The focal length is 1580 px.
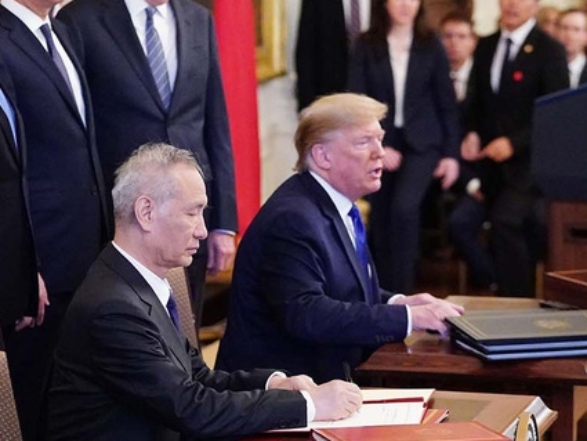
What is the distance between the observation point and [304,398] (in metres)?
3.02

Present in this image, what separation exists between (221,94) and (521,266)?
325 centimetres

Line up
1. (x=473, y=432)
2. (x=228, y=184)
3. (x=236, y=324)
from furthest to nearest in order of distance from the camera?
(x=228, y=184), (x=236, y=324), (x=473, y=432)

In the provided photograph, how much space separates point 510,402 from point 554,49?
16.3 feet

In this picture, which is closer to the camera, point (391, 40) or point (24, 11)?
point (24, 11)

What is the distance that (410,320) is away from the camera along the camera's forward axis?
395cm

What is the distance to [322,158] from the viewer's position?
4.10 metres

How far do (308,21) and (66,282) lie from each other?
3916 millimetres

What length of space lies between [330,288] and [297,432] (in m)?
1.02

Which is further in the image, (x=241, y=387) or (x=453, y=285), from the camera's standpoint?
(x=453, y=285)

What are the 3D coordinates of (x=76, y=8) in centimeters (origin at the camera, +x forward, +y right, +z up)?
(485, -67, 65)

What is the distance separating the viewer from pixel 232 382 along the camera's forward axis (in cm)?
337

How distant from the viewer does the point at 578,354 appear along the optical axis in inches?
150

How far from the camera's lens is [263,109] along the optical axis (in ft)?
28.2

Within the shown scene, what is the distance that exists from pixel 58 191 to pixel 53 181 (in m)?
0.03

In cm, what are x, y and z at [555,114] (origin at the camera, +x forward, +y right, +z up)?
(572, 93, 38)

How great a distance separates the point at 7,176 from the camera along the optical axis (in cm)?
410

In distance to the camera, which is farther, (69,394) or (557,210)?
(557,210)

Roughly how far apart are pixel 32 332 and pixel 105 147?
27.6 inches

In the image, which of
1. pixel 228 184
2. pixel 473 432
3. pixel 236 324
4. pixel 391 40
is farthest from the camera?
pixel 391 40

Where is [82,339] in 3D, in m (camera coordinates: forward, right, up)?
(3.05, -0.41, -0.23)

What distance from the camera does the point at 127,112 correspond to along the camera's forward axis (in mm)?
4786

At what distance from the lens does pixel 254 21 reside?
333 inches
